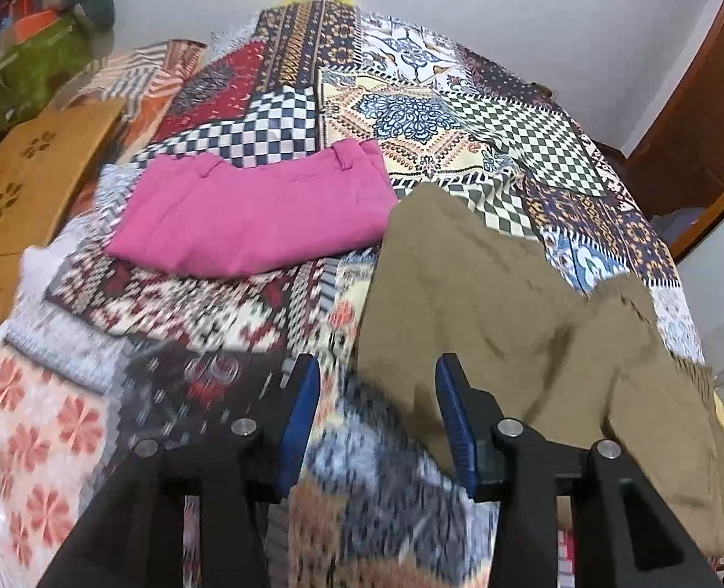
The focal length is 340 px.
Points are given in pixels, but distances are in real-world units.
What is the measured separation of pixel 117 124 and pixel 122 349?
0.502 meters

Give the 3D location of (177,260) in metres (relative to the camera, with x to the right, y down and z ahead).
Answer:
(-0.145, -0.025, 0.237)

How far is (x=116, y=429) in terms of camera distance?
0.541 feet

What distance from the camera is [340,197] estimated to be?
0.949 ft

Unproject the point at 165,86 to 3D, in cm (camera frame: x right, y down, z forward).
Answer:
(-44.3, -44.8, 55.0)

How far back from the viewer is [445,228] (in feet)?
0.689

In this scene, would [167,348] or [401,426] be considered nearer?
[401,426]

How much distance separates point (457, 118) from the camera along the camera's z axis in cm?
37.9

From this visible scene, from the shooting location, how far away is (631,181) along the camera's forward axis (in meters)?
1.671

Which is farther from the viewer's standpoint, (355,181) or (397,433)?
(355,181)

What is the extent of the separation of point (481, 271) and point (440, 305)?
4.1cm

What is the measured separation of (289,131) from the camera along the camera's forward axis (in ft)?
1.153

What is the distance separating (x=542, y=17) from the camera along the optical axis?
989mm

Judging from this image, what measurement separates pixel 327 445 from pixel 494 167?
0.318 meters

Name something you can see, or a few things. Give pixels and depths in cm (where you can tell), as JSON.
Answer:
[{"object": "patchwork bedspread", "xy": [422, 104], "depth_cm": 36.0}, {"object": "wooden board", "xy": [9, 210]}, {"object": "olive-khaki pants", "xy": [515, 319], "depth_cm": 19.4}]

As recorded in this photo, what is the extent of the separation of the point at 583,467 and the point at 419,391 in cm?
9.8

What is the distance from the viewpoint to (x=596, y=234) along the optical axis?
0.343 meters

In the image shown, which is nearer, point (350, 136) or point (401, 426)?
point (401, 426)
